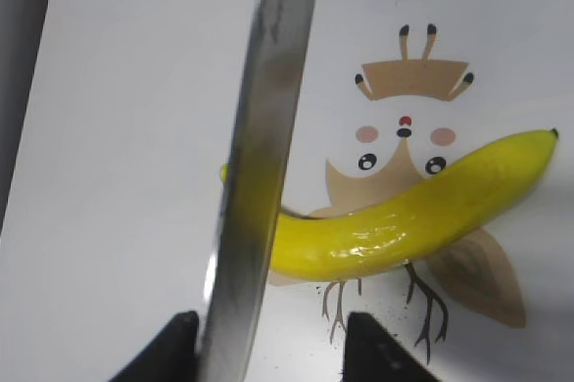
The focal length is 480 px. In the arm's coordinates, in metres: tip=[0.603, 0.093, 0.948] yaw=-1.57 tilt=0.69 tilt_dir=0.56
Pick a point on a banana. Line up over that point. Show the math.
Banana: at (365, 242)
Spot straight below the gripper: (387, 336)
Offset right in the picture ≈ -0.003 m
Offset up in the picture ≈ 0.048 m
Picture right, in the arm's axes = (cos(yaw), sin(yaw)) = (cos(-1.57), sin(-1.57)) = (0.001, -1.000)
Picture up, in the arm's axes = (-sin(yaw), cos(yaw)) = (1.000, 0.001)
Move = offset right × picture right + offset up × picture up = -0.003 × (0.001, -1.000) + 0.048 × (1.000, 0.001) = (0.048, 0.003) m
New position = tip + move = (0.603, 0.093) + (0.048, 0.003) = (0.651, 0.096) m
Length of the move = √(0.048² + 0.003²) = 0.048 m
Already lined up (within 0.02 m)? 0.048 ≥ 0.02, so no
